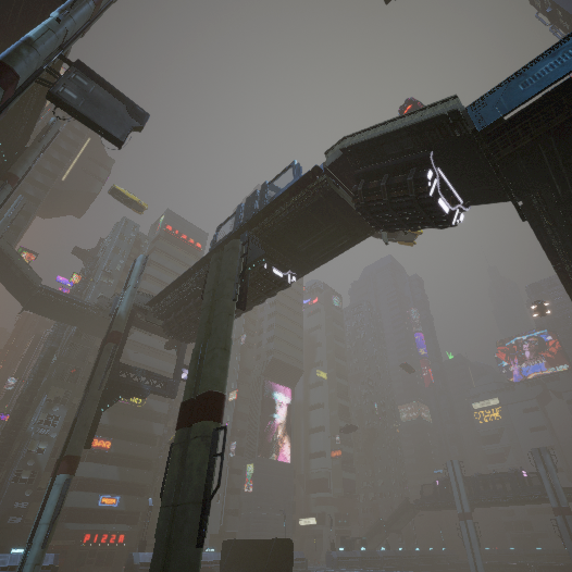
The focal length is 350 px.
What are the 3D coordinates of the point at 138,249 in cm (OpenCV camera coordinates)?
(-2594, -635, 6333)

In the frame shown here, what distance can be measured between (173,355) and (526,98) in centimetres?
5416

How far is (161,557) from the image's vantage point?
35.4ft

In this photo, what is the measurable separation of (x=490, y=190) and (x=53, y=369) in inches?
2033

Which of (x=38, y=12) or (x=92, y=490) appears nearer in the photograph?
(x=38, y=12)

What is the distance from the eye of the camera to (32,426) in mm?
40739

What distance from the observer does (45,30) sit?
1496 centimetres

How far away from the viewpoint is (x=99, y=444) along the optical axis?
142ft

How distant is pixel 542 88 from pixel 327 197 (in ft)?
31.7

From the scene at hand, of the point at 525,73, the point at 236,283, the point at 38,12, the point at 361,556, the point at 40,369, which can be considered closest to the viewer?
the point at 525,73

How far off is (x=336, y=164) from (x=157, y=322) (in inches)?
737

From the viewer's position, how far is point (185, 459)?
12.5 metres

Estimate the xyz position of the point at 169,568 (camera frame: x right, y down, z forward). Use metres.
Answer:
(-3.47, 8.42, 10.30)

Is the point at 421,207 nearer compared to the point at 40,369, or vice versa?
the point at 421,207

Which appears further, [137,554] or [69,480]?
[137,554]

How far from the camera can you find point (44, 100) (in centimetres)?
2781

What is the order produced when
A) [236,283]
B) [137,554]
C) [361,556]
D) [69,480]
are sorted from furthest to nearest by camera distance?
[361,556], [137,554], [69,480], [236,283]

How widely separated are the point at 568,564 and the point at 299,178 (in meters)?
89.1

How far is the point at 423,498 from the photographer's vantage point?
202 ft

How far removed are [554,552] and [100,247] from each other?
378ft

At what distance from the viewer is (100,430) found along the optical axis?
44.3m

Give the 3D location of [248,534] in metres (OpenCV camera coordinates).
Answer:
(-5.73, 38.57, 53.08)

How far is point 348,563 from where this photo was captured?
164 feet
